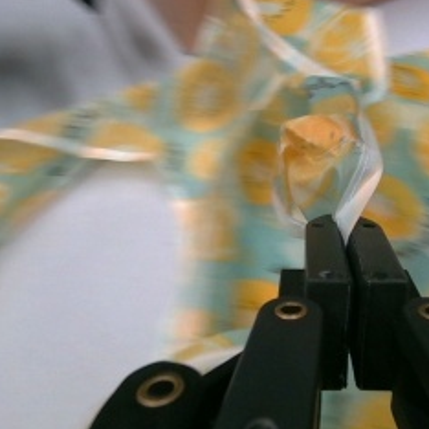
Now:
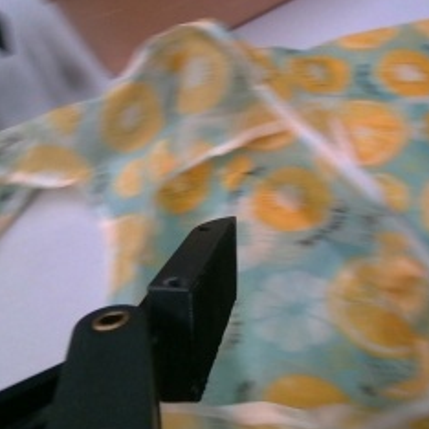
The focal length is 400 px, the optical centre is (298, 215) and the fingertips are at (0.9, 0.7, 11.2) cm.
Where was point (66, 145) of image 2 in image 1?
[142, 123]
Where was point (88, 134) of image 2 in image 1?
[163, 111]
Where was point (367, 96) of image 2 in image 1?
out of view
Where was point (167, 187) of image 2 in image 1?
[247, 175]
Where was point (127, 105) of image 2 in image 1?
[203, 85]
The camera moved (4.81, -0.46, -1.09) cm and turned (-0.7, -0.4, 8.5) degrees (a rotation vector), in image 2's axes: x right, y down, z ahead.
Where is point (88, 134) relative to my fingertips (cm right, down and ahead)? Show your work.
Match in image 1: (163, 111)
Lens distortion: small
Corrected for the turn = (163, 111) rotated by (0.7, 0.4, -8.5) degrees = (151, 127)
Parallax in x = 151 - 88 = 63 px
Pixels from centre = 151 - 298 = -147 px
Depth = (focal length × move right - pixels from centre × move ahead) / parallax = (400 × 4.81 - (-147) × (-1.09)) / 63 = (1924 - 160.23) / 63 = 1763.77 / 63 = 28.0 cm
Right of the camera = (x - centre x) × depth / focal length = (88 - 298) × 28.0 / 400 = -14.7 cm
Down from the camera = (y - centre y) × depth / focal length = (134 - 215) × 28.0 / 400 = -5.7 cm
Offset = (right, down, depth) - fingertips = (-14.7, -5.7, 28.0) - (0.9, 0.7, 11.2) = (-15.6, -6.4, 16.8) cm
Would the fingertips close on that exact spot? no
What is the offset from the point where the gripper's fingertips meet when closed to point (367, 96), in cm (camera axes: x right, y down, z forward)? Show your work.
Match in image 1: out of view, so can't triangulate
Depth ≈ 25.4 cm
Right of the camera = (x - centre x) × depth / focal length = (367 - 298) × 25.4 / 400 = 4.4 cm
Down from the camera = (y - centre y) × depth / focal length = (96 - 215) × 25.4 / 400 = -7.6 cm
Offset = (right, down, depth) - fingertips = (4.4, -7.6, 25.4) - (0.9, 0.7, 11.2) = (3.5, -8.3, 14.2) cm
Would the fingertips close on that exact spot? no
